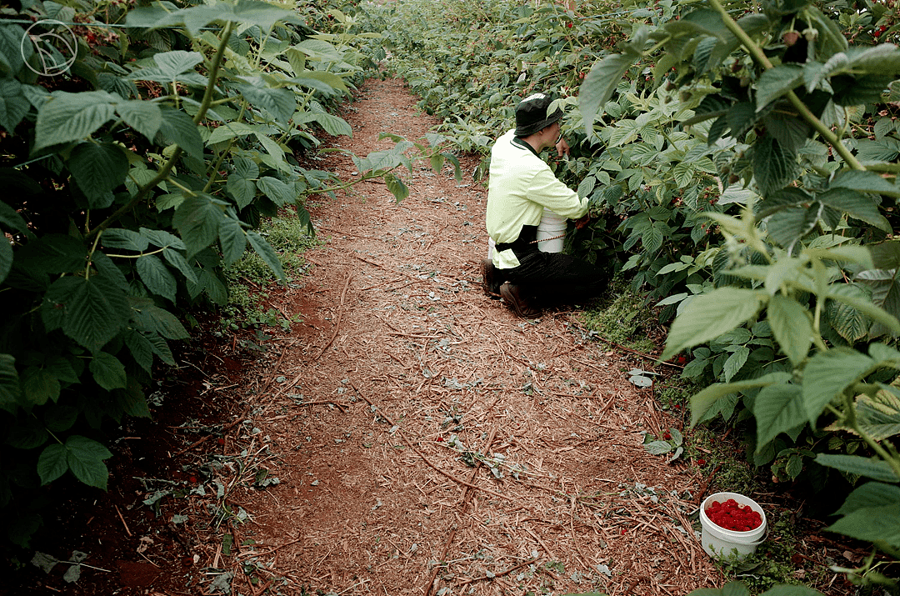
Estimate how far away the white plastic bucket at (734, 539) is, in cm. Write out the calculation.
Edges: (700, 522), (766, 522)
Real size ≈ 25.9 cm
Size in pixels = 766 - 700 = 66 px
Focal length ≈ 540 px
Depth = focal length * real size / size in pixels = 540 * 25.9 / 66 = 211.9 cm
